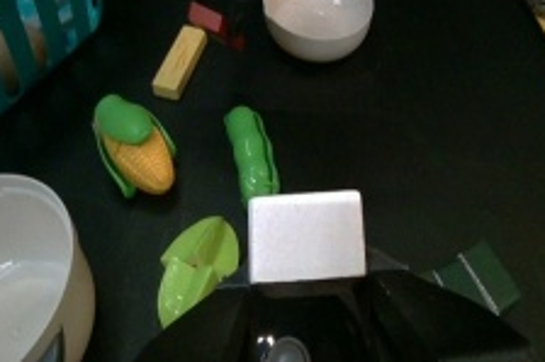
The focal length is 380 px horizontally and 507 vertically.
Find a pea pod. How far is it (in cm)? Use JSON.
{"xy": [251, 149], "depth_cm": 30.3}
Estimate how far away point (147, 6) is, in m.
0.43
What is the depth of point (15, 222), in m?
0.26
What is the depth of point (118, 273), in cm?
27.8
